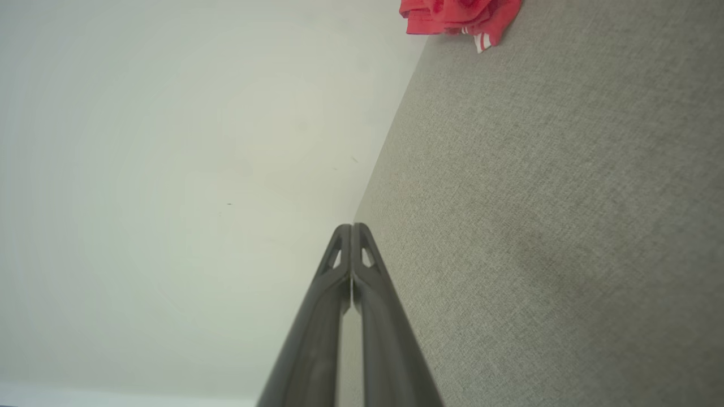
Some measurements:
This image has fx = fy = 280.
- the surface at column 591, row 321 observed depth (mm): 115
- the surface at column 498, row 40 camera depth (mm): 211
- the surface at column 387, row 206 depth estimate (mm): 350
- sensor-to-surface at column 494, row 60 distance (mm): 216
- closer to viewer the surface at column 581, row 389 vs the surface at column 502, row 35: surface at column 581, row 389
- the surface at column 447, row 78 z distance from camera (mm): 286
